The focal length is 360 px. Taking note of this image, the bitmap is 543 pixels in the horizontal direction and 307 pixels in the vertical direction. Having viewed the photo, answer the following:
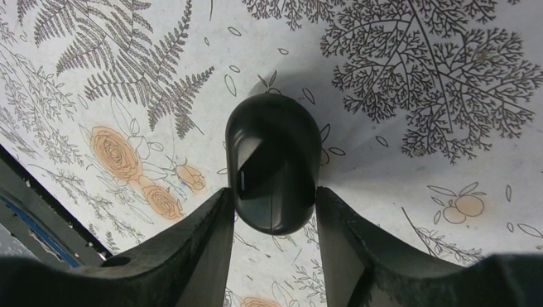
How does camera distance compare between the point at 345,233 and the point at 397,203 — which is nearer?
the point at 345,233

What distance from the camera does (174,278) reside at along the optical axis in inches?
2.63

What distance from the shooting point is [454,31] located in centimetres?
10.6

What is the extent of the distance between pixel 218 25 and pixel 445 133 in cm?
9.4

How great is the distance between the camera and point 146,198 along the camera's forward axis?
0.763ft

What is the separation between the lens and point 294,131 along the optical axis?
0.131m

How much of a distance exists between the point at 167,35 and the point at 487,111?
5.01 inches

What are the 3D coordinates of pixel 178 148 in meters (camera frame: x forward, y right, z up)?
(0.192, -0.050, 0.003)

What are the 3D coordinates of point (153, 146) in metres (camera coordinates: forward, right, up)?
(0.201, -0.066, 0.004)

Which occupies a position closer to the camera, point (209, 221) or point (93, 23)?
point (209, 221)

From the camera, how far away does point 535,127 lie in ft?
0.361

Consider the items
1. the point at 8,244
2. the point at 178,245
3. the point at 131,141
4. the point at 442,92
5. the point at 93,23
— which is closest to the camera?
the point at 178,245

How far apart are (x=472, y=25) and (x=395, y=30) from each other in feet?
0.072

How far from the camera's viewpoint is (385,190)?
0.147 m

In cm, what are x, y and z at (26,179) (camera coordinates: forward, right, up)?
(30.3, -20.6, -2.2)

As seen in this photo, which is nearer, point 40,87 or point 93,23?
point 93,23

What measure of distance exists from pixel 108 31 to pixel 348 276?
0.507ft

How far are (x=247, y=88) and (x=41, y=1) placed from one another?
11.8 centimetres

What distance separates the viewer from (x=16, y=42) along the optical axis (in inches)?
8.10

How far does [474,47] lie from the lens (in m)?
0.106

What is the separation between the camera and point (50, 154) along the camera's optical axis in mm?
258

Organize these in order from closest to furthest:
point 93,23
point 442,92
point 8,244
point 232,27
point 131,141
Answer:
point 442,92 < point 232,27 < point 93,23 < point 131,141 < point 8,244

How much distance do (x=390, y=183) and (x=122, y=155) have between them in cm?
15.8
